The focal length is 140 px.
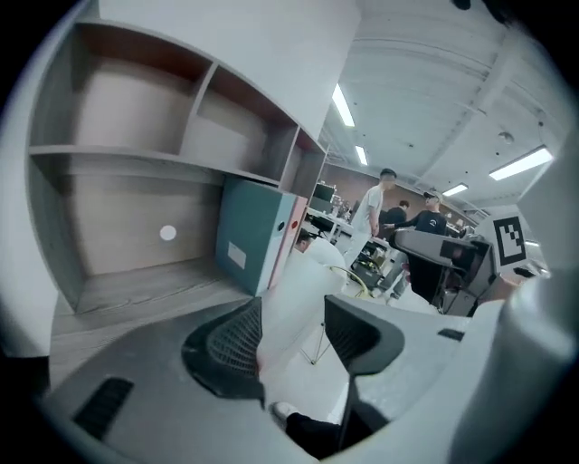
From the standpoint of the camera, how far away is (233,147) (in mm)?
394

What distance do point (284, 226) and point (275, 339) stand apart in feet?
0.964

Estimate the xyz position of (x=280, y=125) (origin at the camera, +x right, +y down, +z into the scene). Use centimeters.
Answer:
(-3.3, -38.7, 42.4)

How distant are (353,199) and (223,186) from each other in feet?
17.653

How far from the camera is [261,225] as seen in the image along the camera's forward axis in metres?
0.345

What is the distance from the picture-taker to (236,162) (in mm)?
431

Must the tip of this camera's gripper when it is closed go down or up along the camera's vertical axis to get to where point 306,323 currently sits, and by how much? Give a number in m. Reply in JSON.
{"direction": "down", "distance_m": 0.218}

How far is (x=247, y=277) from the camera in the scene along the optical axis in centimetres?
40.6

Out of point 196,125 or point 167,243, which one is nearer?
point 196,125

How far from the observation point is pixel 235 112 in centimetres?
33.2

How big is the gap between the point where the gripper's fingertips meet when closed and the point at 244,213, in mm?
313

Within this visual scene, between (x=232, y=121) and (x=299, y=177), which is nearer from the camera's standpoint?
(x=232, y=121)

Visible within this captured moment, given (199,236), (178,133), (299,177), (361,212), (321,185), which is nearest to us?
(178,133)

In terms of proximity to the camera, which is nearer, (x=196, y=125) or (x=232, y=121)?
(x=196, y=125)

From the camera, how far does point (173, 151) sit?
264 mm

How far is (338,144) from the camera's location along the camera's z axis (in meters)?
4.107

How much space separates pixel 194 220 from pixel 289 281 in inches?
16.11

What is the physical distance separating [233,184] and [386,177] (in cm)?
192.3

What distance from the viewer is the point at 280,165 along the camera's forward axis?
0.447 meters

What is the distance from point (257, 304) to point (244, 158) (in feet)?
1.631

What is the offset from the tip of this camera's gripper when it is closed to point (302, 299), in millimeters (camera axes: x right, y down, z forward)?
(36, 185, 341)

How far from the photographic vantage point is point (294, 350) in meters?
0.270

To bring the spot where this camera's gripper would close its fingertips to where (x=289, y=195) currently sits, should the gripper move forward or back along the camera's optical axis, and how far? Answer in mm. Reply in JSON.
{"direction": "forward", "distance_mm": 210}

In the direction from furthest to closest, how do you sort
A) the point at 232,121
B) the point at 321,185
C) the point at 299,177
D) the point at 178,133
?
the point at 321,185, the point at 299,177, the point at 232,121, the point at 178,133

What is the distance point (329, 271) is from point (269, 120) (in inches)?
28.89

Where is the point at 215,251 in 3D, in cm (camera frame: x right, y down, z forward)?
(-30.5, 8.1, 51.8)

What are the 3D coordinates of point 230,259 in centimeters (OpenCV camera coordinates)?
(-20.3, 9.5, 43.8)
